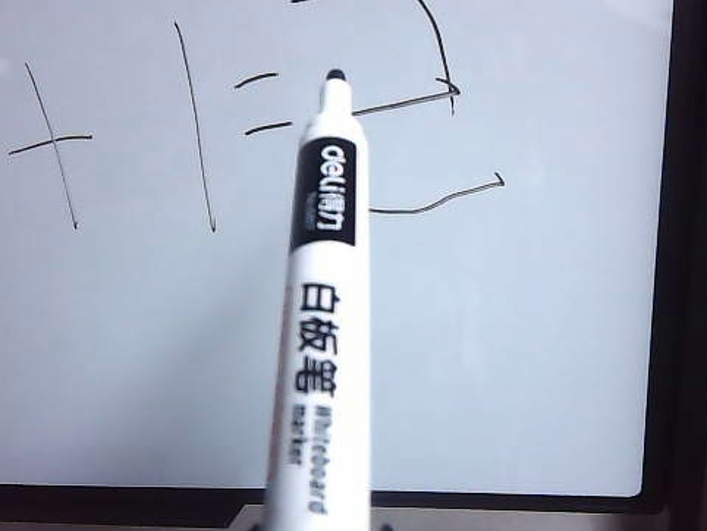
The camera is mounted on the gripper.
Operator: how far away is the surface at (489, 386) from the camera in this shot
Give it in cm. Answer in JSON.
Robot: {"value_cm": 46.0}
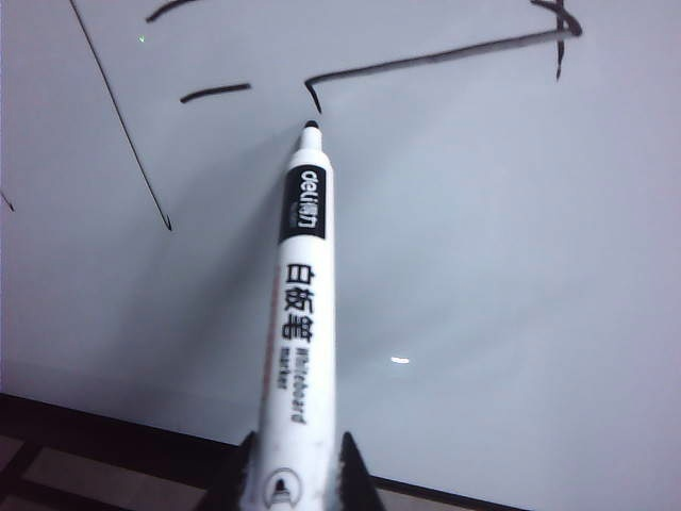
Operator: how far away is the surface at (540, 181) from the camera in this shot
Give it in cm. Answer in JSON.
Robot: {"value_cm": 15.8}
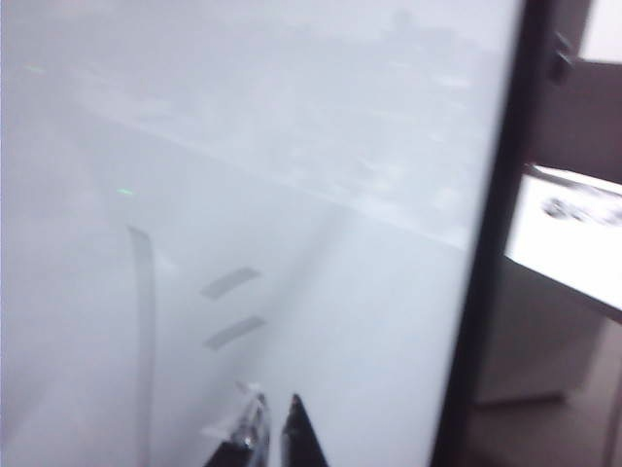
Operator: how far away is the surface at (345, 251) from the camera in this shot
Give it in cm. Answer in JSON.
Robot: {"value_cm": 25.7}
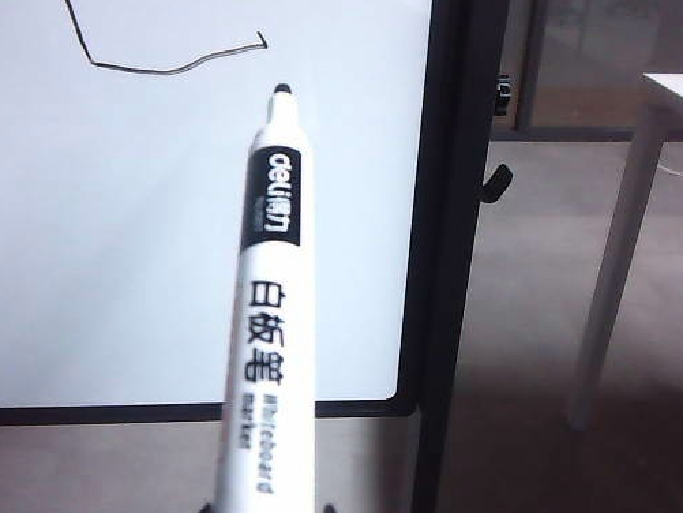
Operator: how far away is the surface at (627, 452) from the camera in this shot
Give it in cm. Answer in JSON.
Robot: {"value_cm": 135.3}
